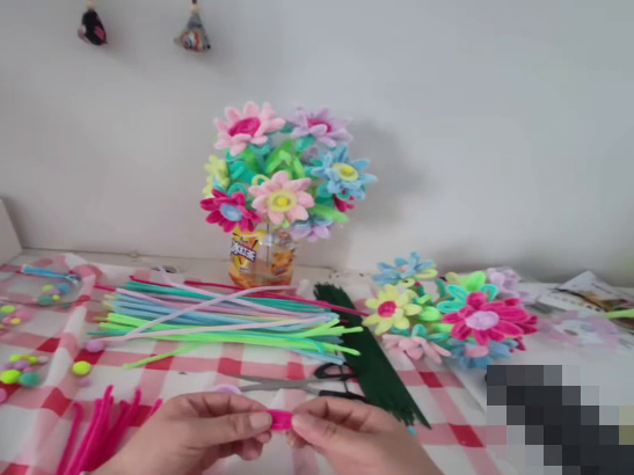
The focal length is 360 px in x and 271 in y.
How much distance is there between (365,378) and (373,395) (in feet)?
0.102

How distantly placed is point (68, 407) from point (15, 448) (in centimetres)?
5.9

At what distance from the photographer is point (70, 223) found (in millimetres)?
583

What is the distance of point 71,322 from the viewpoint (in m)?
0.389

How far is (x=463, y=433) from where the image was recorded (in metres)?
0.370

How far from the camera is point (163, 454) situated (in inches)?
7.23

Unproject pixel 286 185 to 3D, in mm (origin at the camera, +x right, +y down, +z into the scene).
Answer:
(-38, -75, 425)

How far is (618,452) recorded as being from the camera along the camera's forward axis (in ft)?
1.210

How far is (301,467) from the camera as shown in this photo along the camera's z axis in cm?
28.6

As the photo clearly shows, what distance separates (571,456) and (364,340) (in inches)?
9.25

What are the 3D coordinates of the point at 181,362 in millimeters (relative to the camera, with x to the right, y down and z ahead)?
(-159, 196, 385)

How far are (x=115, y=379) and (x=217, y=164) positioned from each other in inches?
13.93

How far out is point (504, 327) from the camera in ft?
1.422

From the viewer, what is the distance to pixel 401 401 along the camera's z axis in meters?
0.397

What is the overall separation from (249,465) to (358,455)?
126 mm

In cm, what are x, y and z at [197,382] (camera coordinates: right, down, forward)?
(-13.0, 21.3, 35.9)

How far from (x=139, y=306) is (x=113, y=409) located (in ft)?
0.599

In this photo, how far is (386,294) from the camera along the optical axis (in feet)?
1.605
